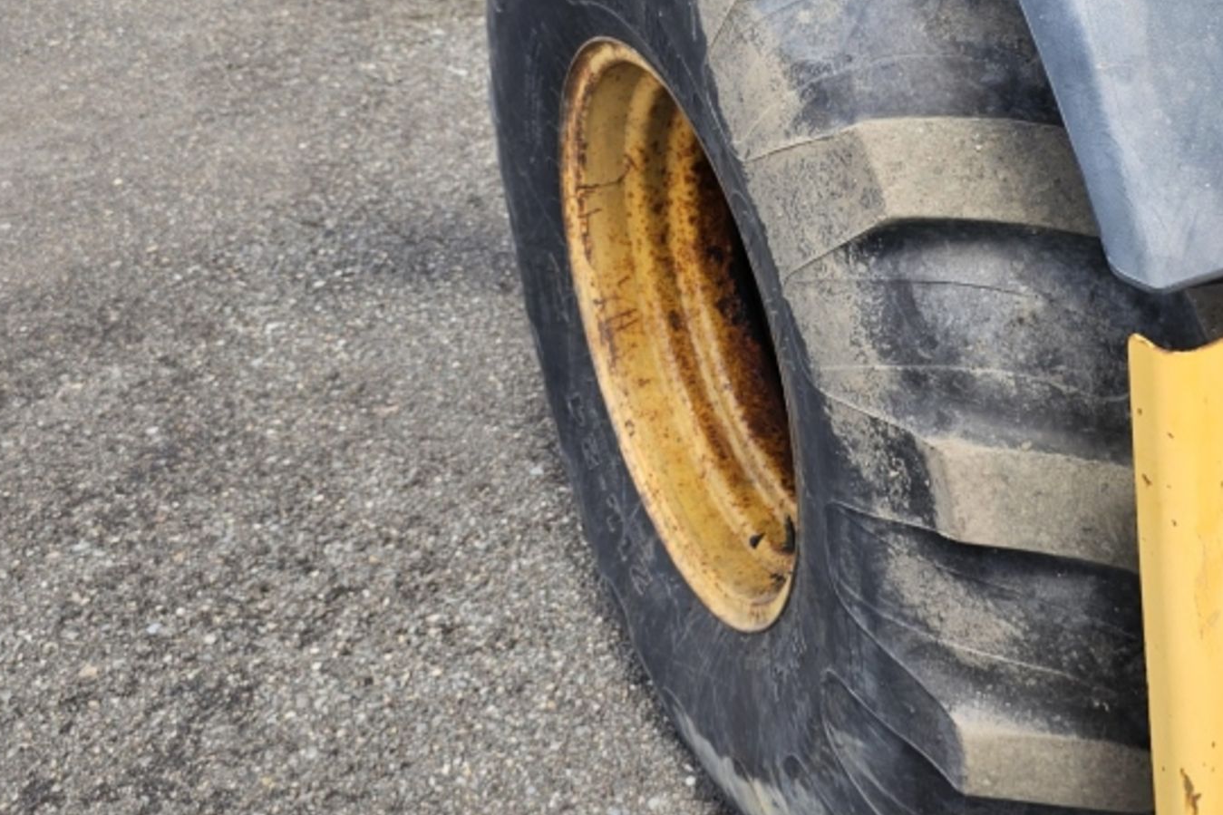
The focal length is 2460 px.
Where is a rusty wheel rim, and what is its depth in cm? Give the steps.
Position in the image: (675, 337)
Opposite edges: (597, 44), (754, 629)
Apparent span = √((754 − 597)² + (629 − 44)²) = 606 px
Physical span ≈ 72.6 cm
Depth = focal length × physical span ÷ apparent span = 2460 × 72.6 ÷ 606 = 294.7 cm
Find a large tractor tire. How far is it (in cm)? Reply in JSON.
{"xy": [820, 286], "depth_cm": 224.0}
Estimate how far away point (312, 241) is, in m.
4.092
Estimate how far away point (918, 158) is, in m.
2.181
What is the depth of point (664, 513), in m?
2.898
